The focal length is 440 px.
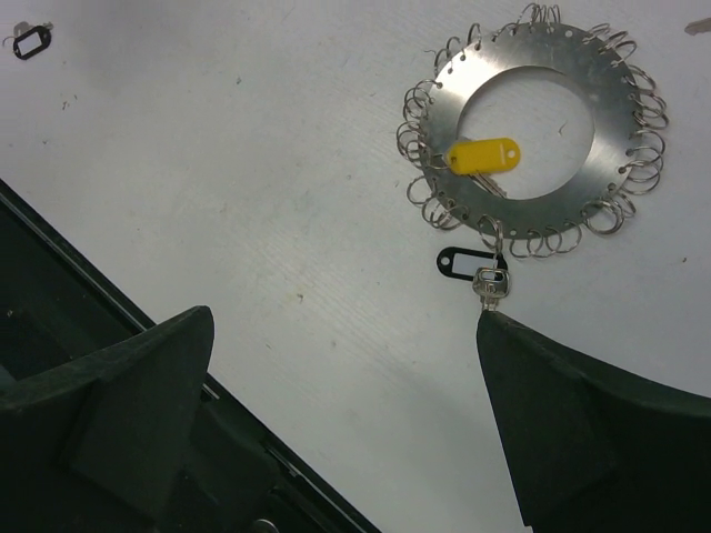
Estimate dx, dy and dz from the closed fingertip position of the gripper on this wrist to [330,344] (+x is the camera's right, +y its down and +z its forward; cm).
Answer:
(-1.5, 4.4, 19.4)

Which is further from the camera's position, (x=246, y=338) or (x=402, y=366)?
(x=246, y=338)

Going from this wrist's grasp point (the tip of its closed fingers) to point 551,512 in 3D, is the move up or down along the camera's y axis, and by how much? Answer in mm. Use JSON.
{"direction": "down", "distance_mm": 36}

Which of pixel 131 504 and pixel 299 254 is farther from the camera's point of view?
pixel 299 254

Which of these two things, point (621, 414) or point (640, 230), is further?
point (640, 230)

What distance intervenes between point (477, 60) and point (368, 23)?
0.093 metres

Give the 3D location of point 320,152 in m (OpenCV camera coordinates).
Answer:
(-0.026, -0.089, 0.345)

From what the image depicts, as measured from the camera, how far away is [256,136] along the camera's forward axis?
36.3 centimetres

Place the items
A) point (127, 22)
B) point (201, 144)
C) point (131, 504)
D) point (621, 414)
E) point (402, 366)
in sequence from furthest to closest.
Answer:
point (127, 22) > point (201, 144) > point (402, 366) > point (131, 504) > point (621, 414)

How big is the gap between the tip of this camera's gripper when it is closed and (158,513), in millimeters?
75

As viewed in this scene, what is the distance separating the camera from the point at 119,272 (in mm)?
410

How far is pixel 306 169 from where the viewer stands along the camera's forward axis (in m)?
0.349

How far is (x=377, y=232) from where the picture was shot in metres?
0.331

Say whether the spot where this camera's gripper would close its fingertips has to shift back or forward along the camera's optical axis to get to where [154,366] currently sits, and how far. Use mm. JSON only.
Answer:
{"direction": "back", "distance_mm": 45}

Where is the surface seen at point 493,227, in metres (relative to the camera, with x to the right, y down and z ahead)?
(0.096, -0.026, 0.300)

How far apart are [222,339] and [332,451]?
130 mm

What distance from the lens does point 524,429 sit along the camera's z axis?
0.109m

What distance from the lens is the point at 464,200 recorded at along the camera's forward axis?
0.306m

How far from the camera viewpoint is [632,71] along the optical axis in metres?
0.277

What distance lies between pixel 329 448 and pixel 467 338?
14.0 centimetres

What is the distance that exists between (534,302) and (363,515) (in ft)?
0.680

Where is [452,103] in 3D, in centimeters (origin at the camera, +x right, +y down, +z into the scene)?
(6.9, -11.2, 30.3)

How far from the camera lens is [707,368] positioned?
264 millimetres

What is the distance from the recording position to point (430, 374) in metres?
0.318

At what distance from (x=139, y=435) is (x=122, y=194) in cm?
36.9

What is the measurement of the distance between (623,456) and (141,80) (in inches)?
17.95

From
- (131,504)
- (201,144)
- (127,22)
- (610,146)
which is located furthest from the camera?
(127,22)
